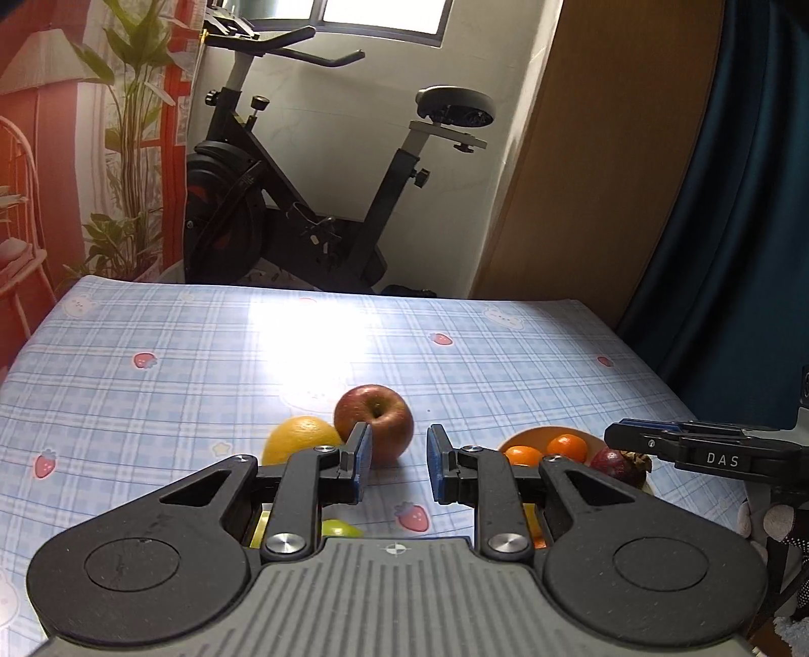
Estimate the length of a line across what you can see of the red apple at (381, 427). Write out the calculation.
True size ≈ 6.2 cm
Edges: (343, 395), (406, 447)
Apparent size = sqrt((406 - 343)^2 + (447 - 395)^2) = 82 px
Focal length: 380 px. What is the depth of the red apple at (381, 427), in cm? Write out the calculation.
Depth = focal length * true size / apparent size = 380 * 6.2 / 82 = 28.7 cm
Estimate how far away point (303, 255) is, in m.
1.107
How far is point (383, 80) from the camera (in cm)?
100.4
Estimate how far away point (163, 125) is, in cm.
71.4
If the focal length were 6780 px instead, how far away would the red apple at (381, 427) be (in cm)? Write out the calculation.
Depth = focal length * true size / apparent size = 6780 * 6.2 / 82 = 512.6 cm
